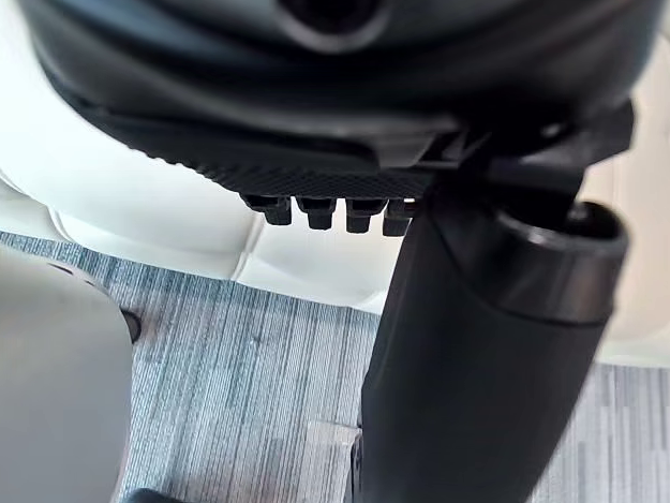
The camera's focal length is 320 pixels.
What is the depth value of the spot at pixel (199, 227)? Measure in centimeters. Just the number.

26.1

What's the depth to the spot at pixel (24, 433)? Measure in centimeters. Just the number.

17.1

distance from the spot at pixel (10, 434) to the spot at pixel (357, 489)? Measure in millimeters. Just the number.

197

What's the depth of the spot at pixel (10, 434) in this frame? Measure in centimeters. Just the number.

16.4

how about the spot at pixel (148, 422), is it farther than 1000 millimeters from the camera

No.

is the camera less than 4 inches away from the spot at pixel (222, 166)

Yes.

